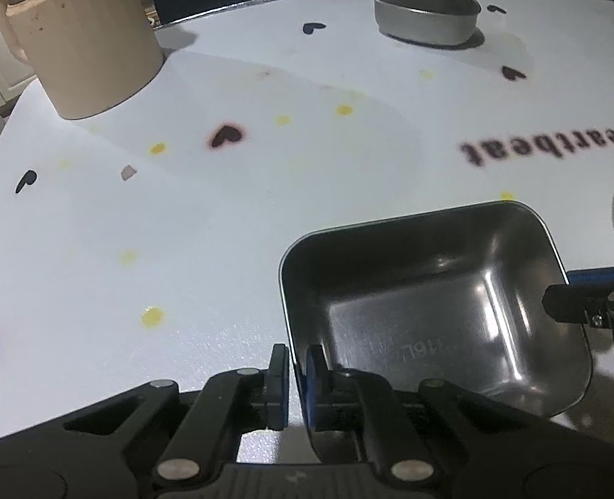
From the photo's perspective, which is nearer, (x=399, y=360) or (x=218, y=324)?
(x=399, y=360)

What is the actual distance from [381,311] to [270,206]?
111mm

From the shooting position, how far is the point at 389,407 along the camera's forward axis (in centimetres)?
8.3

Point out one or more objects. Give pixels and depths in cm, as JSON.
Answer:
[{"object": "round steel pan", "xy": [427, 15], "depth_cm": 33.1}, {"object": "rectangular steel tray", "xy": [429, 299], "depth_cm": 21.1}, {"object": "beige ribbed container", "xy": [83, 44], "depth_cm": 30.6}, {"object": "white table", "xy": [189, 220], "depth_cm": 27.5}]

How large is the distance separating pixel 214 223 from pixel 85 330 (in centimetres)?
11.7

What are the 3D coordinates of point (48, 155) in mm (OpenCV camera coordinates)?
(-269, -101, 346)

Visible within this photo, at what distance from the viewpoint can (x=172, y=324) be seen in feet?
0.769

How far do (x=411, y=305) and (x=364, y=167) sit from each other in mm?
118

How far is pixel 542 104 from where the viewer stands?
1.021 feet

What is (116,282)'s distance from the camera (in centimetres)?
25.4

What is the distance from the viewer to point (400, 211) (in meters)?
0.262

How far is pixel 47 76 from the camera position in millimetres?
324

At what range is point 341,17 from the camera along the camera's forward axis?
1.372ft

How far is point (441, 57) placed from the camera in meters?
0.357

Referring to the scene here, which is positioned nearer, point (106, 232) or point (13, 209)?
point (106, 232)

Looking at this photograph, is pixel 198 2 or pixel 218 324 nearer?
pixel 218 324

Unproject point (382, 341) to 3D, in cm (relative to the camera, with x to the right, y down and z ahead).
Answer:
(4.0, 4.9, 20.5)

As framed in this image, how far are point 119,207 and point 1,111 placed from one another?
8.118 feet
